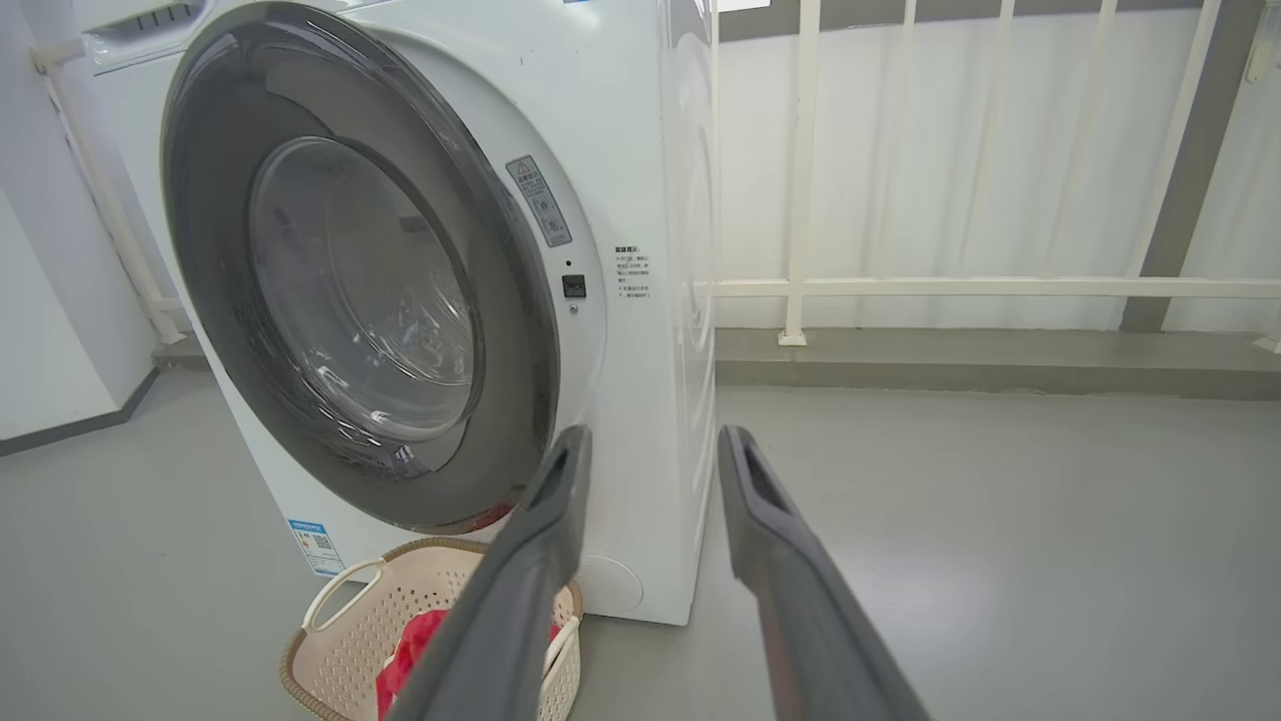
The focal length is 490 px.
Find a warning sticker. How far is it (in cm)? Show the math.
Position in the image: (522, 168)
Edges: (517, 158), (563, 244)
Size in the image = √((563 - 517)² + (244 - 158)²) = 98 px
Physical size ≈ 8.4 cm
Distance from the camera = focal length · physical size / size in the image = 490 · 8.4 / 98 = 42.0 cm
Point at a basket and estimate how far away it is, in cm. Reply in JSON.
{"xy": [340, 649], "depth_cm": 54.1}
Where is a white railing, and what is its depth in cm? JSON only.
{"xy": [1127, 286], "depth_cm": 111.6}
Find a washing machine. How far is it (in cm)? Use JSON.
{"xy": [420, 163], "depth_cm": 38.0}
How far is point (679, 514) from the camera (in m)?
0.53
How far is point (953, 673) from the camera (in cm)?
52.7
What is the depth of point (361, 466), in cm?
56.7
